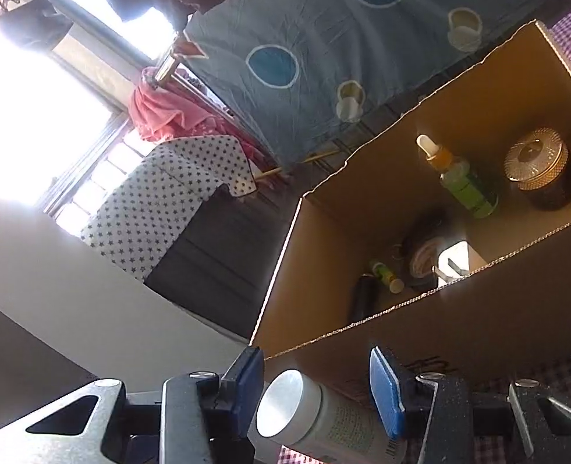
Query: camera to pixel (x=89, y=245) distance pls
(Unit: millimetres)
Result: 1071 mm
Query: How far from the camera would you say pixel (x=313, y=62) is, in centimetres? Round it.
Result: 158 cm
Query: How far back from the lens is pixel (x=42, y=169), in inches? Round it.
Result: 70 in
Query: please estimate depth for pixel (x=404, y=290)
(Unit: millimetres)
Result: 391 mm
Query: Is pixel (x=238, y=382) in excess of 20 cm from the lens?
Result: no
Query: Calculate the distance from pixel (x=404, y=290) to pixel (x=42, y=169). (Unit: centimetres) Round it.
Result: 189 cm
